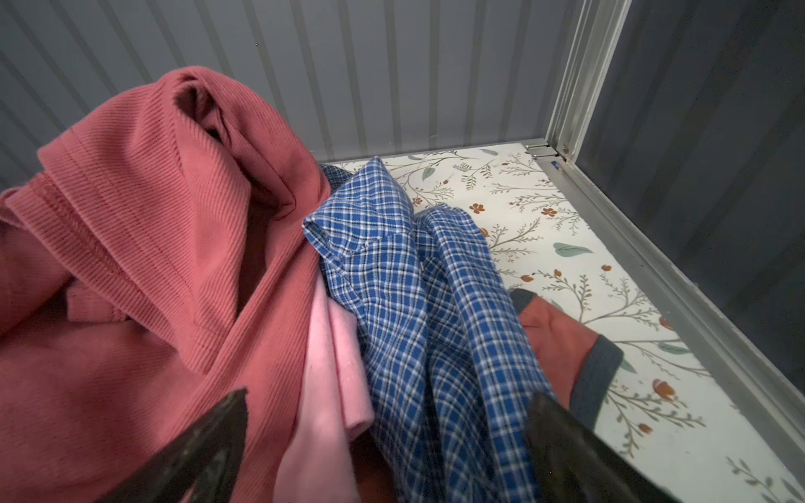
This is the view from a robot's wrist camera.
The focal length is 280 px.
Relative to my fingertips, how far to the side is the cloth located at (x=454, y=374) in centimetres?
Answer:
right 3.0 cm
Suppose you drive the end effector forward by 4.2 cm. Would you still come up short of the cloth located at (x=454, y=374)? Yes or no?
Answer:
no
which direction should the robot hand go, and how much, to face the light pink garment located at (x=336, y=414) straight on
I need it in centimetres.
Answer:
left 1.9 cm, down 1.6 cm
How far off is the light pink garment located at (x=336, y=414) from whoever took this picture in centimetres?
Answer:
~10.9 cm
